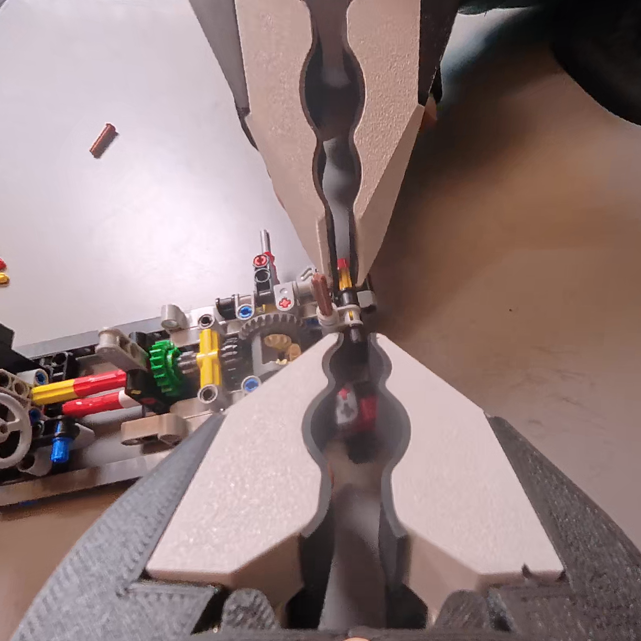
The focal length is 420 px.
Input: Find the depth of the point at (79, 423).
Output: 18.4 cm.
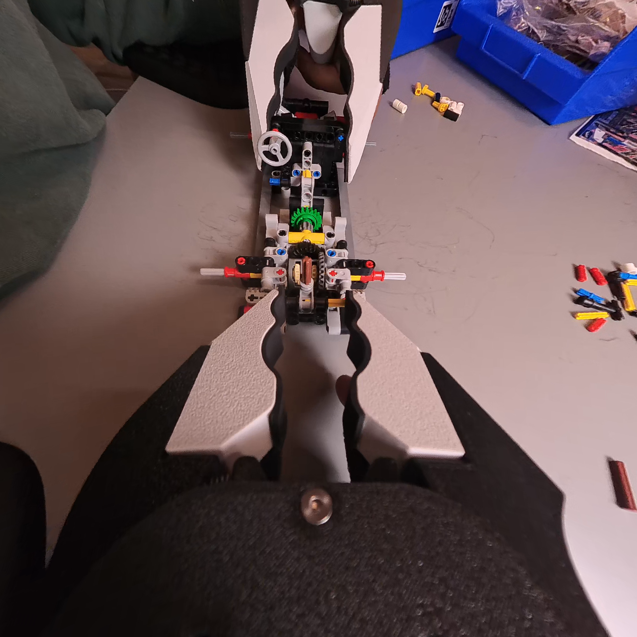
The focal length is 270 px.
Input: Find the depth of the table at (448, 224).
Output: 23.1 cm.
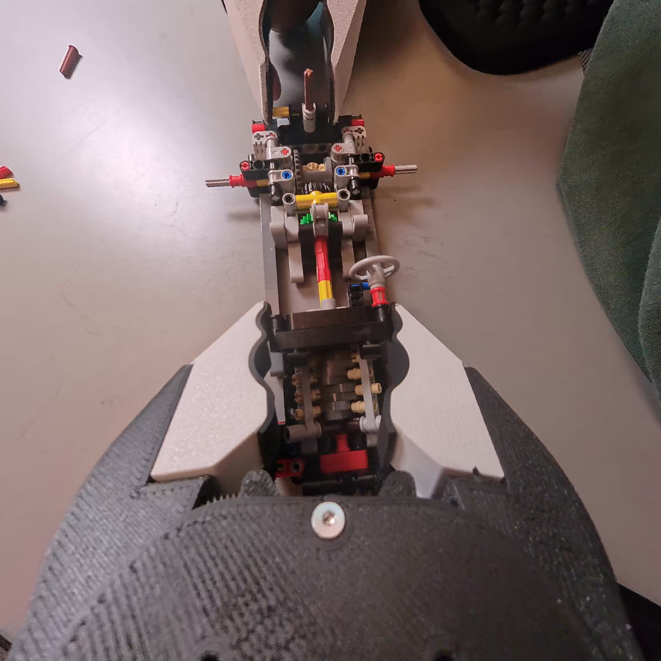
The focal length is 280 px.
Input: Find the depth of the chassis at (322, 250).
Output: 15.6 cm.
